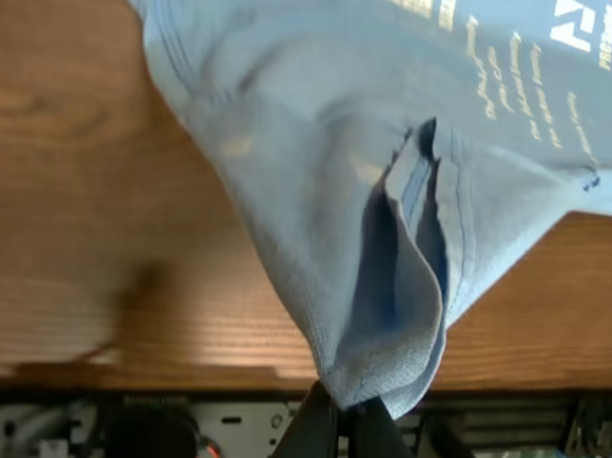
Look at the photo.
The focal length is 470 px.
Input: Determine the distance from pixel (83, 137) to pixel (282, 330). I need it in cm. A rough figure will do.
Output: 20 centimeters.
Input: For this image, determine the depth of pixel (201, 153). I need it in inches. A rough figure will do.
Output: 14 inches.
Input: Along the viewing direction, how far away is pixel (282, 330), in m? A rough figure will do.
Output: 0.39 meters.
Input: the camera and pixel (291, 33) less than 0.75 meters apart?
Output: Yes.
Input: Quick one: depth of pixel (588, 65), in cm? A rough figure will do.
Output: 40 centimeters.
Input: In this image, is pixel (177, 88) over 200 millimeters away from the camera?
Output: Yes.
